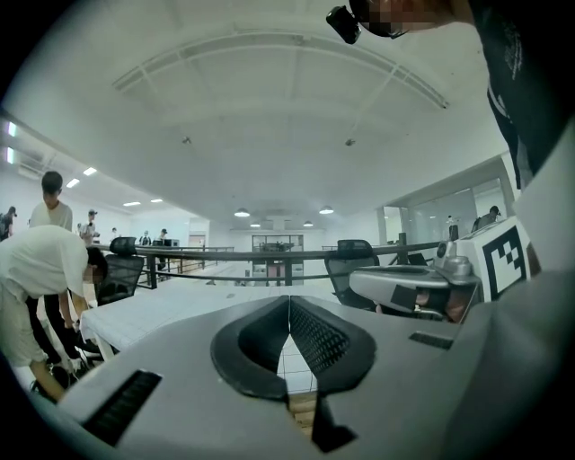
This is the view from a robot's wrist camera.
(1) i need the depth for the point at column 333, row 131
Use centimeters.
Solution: 262.0 cm
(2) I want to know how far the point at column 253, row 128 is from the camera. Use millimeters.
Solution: 2532 mm
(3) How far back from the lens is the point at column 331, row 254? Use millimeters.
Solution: 1127 mm
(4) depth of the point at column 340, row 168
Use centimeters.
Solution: 377.1 cm
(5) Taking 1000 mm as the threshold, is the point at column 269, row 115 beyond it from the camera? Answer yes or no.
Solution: yes
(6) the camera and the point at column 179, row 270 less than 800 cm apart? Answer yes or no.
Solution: yes
